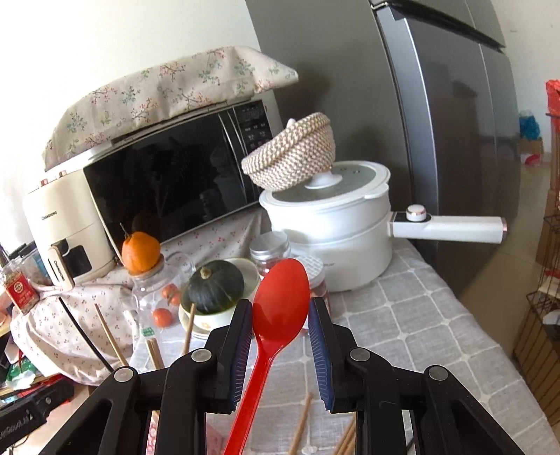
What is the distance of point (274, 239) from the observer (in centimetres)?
37.6

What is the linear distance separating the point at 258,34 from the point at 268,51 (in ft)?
0.354

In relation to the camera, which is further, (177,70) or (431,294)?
(177,70)

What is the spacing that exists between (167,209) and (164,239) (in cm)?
7.3

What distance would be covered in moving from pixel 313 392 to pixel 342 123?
0.608 m

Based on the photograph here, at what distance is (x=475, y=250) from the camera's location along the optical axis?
66.0 centimetres

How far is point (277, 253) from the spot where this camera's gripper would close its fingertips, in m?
0.231

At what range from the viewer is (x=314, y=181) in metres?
0.438

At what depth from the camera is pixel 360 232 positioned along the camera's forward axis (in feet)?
1.257

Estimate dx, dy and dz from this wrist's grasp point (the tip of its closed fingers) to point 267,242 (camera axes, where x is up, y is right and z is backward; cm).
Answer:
(2.7, -2.2, -24.5)

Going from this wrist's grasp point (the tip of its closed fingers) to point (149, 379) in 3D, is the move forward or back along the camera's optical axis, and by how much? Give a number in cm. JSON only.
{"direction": "back", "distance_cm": 6.2}

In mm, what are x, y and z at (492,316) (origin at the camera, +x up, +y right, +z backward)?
(-248, 640, -553)

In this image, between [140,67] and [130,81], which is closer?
[130,81]

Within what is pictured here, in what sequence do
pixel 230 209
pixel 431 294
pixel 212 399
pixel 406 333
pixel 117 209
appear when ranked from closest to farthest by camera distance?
pixel 212 399 < pixel 406 333 < pixel 431 294 < pixel 117 209 < pixel 230 209

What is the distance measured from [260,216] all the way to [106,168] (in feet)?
1.360

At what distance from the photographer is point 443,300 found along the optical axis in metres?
0.347

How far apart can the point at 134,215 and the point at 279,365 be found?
43.9 centimetres

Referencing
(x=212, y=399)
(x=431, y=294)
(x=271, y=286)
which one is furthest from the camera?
(x=431, y=294)

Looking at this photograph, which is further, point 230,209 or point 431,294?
point 230,209

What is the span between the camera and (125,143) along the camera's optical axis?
17.81 inches

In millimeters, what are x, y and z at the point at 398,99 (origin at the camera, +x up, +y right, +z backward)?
(278, 240, -436)

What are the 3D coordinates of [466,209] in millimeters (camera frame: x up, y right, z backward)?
(67, 490, -550)

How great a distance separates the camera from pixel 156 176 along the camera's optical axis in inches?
20.20

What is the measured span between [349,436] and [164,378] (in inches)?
10.12

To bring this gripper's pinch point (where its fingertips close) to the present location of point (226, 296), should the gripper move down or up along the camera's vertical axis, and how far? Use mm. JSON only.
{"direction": "down", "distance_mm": 60}

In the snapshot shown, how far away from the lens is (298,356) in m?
0.350

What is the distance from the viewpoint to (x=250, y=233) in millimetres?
691
